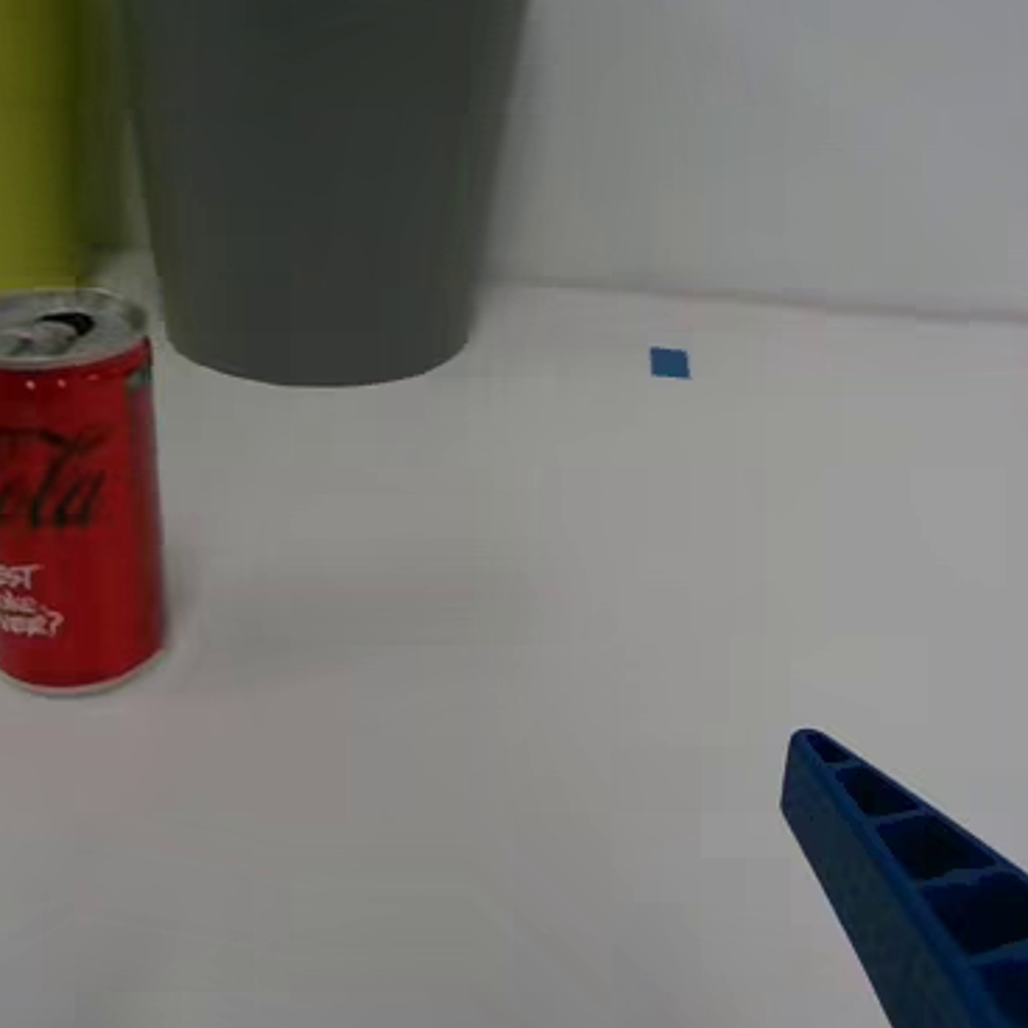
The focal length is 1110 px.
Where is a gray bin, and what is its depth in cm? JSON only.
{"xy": [319, 74], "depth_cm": 43.7}
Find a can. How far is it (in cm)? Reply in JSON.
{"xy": [54, 428], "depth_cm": 26.8}
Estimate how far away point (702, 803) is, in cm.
28.5
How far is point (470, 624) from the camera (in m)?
0.352
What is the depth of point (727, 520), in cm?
41.6
